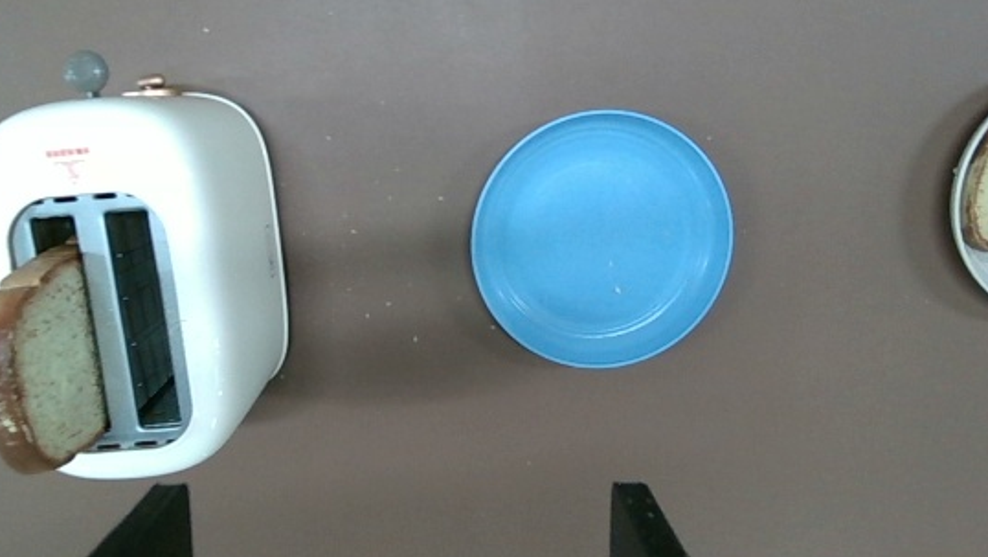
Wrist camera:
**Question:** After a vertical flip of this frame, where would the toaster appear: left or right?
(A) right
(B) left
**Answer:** B

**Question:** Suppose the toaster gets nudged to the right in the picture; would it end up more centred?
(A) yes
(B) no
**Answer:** A

